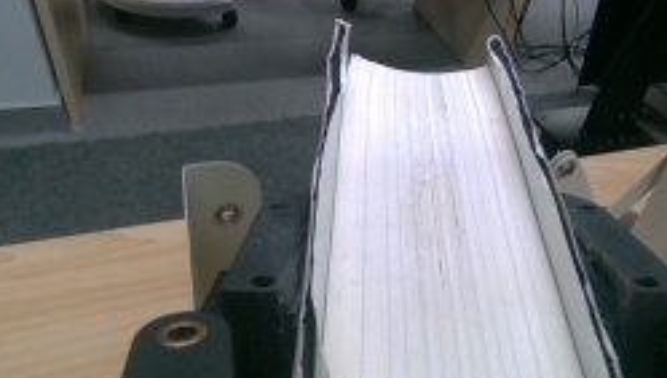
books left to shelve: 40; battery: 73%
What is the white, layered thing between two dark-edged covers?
A thick book

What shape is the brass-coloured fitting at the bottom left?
It is a round ring with a hole in the middle.

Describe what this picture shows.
A thick hardcover book is held between black gripper parts above a light wooden surface, with a grey floor and some cables in the background.

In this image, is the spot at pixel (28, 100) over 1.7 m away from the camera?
No

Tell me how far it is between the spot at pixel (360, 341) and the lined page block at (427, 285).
0.014 m

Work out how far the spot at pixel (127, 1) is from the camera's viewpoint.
1.651 m

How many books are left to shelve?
There are 40 books left to shelve.

